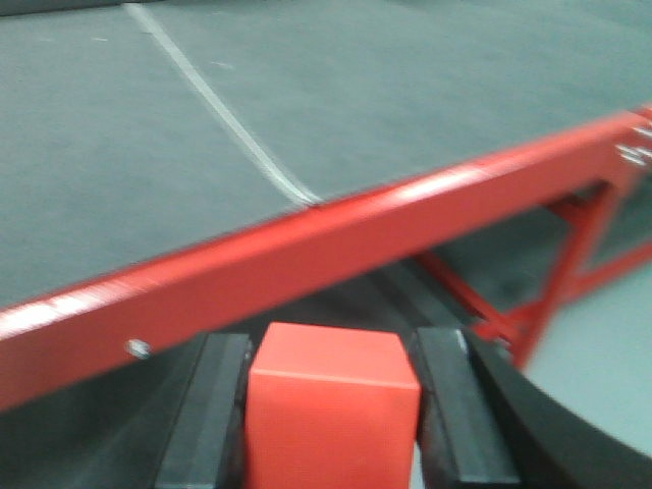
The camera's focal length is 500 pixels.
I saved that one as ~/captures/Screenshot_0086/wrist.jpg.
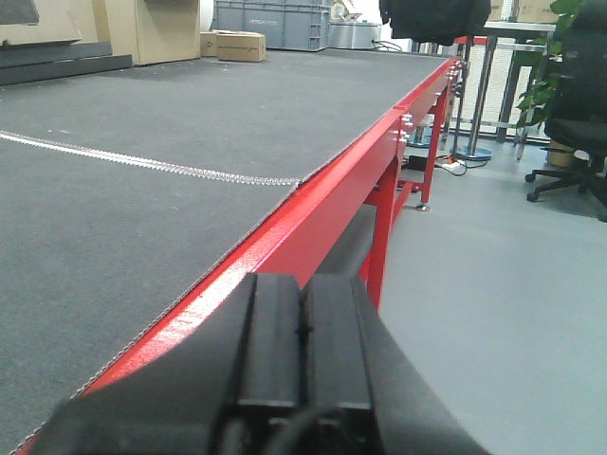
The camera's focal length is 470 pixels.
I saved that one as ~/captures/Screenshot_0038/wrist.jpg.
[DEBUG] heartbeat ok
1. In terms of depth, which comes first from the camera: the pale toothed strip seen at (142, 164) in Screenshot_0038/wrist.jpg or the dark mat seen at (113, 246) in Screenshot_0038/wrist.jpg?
dark mat
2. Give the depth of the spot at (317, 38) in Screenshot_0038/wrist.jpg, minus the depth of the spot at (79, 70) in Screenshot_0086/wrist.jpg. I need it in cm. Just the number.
173.0
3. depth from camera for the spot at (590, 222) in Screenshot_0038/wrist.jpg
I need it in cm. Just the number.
262.2
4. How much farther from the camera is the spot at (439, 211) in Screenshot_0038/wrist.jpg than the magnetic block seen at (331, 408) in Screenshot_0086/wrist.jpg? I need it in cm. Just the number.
260.5
